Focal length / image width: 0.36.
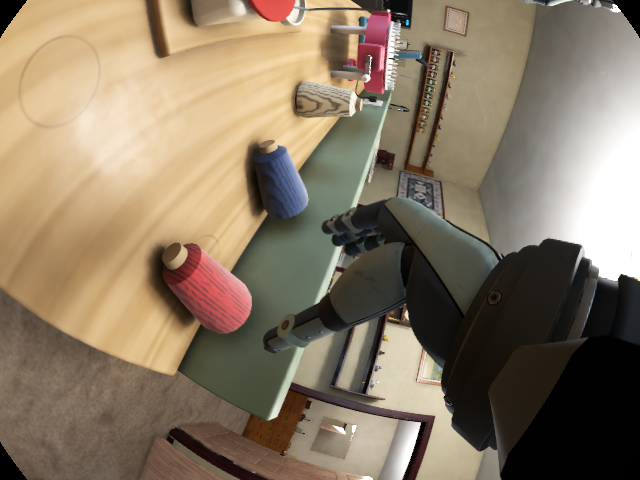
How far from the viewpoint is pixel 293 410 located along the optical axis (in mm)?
3257

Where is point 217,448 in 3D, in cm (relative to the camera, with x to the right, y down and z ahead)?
(-91.5, 186.2, 127.9)

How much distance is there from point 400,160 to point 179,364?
3744 mm

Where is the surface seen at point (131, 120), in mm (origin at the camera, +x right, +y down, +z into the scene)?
(-160, -101, 127)

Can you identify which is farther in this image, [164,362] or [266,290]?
[266,290]

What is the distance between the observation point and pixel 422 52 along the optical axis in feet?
6.500

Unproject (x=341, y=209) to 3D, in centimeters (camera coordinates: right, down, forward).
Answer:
(4.3, -6.0, 44.7)

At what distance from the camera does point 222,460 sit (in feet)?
3.766

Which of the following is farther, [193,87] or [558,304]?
[193,87]

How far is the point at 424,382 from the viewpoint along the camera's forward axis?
153.6 cm

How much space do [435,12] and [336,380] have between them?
396.0cm

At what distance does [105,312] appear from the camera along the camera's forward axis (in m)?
0.138

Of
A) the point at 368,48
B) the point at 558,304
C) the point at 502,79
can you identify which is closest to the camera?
the point at 558,304

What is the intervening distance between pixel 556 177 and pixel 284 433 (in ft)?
16.902

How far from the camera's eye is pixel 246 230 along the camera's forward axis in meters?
0.374

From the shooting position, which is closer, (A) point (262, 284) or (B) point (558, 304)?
(B) point (558, 304)

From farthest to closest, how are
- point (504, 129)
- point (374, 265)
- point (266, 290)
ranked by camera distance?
point (504, 129), point (266, 290), point (374, 265)

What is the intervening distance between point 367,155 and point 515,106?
10.486 feet

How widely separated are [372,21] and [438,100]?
2.840 m

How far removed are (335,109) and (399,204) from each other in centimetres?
37.1

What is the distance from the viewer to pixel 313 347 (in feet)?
5.950

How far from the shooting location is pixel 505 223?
2135 millimetres

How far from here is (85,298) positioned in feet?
0.382
